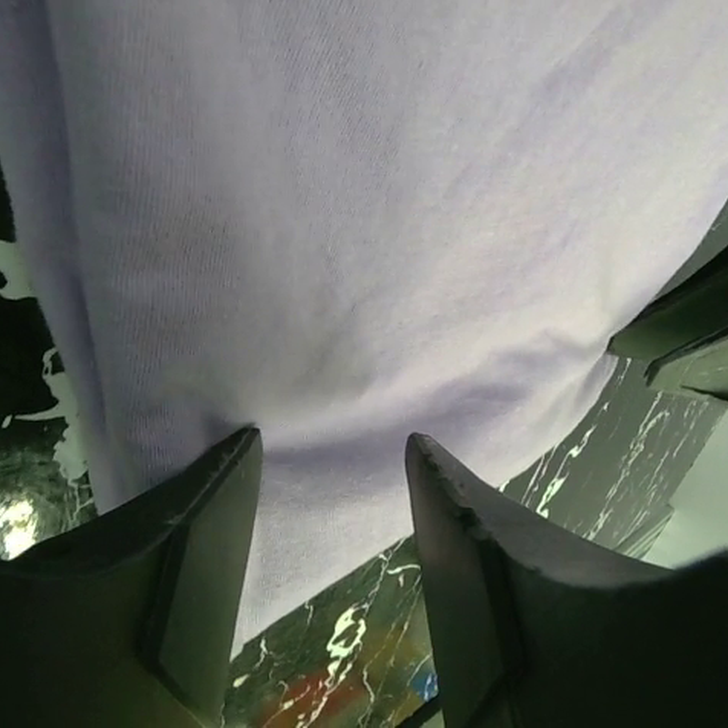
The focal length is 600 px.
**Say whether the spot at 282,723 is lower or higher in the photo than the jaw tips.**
lower

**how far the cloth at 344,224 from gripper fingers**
approx. 5.5 cm

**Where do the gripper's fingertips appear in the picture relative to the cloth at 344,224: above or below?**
below

